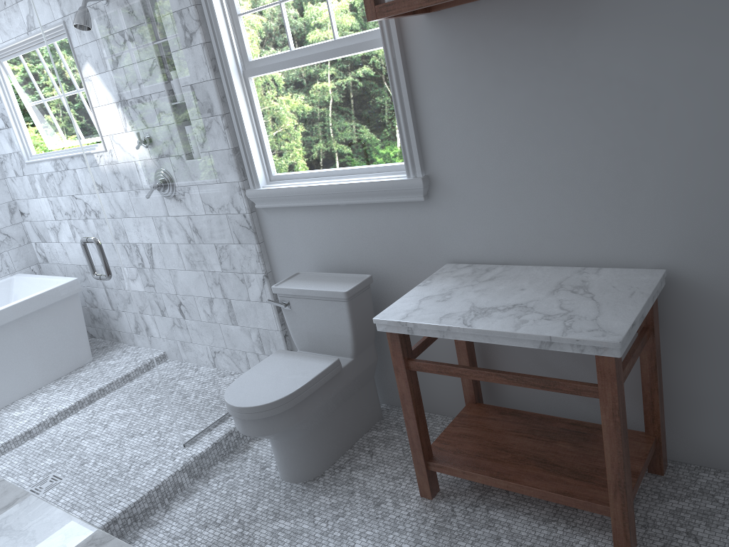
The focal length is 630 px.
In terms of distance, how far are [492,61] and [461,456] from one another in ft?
4.65

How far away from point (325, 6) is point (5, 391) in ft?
38.7

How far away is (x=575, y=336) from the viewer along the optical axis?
1.76 meters

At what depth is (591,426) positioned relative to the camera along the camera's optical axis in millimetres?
2348

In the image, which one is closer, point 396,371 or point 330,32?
point 396,371

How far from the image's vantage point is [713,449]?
7.29 ft

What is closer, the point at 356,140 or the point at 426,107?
the point at 426,107

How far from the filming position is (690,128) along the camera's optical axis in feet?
6.20

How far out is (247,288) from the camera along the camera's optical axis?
18.5ft

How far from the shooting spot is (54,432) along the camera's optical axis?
4521 mm

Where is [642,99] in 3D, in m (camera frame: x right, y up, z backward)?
(0.85, 0.53, -1.94)

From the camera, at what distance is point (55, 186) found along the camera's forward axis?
579 cm

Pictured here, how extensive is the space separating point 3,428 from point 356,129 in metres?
11.1

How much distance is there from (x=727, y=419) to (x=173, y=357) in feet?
14.8

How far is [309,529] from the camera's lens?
2.37 m

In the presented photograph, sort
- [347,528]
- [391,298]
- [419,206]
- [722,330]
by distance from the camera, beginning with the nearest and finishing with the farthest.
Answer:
[722,330], [347,528], [419,206], [391,298]

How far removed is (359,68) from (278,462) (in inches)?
500

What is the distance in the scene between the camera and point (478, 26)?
215cm

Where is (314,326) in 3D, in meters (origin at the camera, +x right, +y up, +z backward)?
(-0.22, -0.24, -2.82)

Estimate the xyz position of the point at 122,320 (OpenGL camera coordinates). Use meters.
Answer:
(-2.16, -0.42, -5.63)

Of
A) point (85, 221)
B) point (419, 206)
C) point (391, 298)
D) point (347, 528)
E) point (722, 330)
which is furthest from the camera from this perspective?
point (85, 221)

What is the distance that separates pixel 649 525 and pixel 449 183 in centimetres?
137

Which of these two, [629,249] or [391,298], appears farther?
[391,298]
